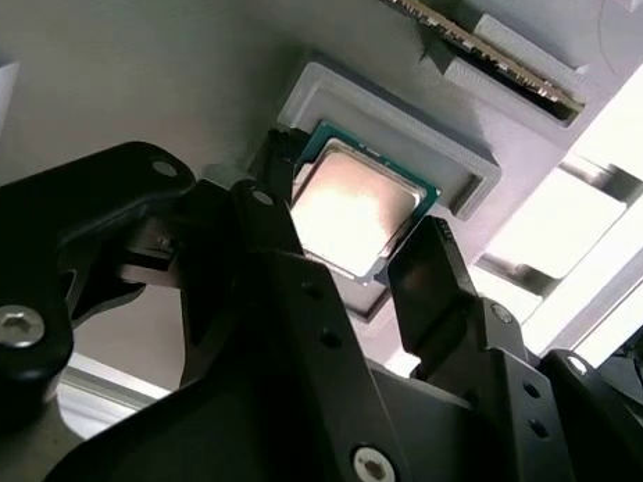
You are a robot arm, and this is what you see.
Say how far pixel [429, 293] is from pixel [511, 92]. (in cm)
~5.0 cm

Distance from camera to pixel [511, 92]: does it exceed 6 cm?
yes

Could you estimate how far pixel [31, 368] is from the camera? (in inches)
The camera is 2.4 in from pixel [31, 368].

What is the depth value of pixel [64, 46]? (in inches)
Looks like 5.5 in.

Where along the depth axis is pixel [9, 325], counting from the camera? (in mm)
I'd say 64 mm.

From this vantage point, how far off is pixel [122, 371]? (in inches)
That's 7.9 in.

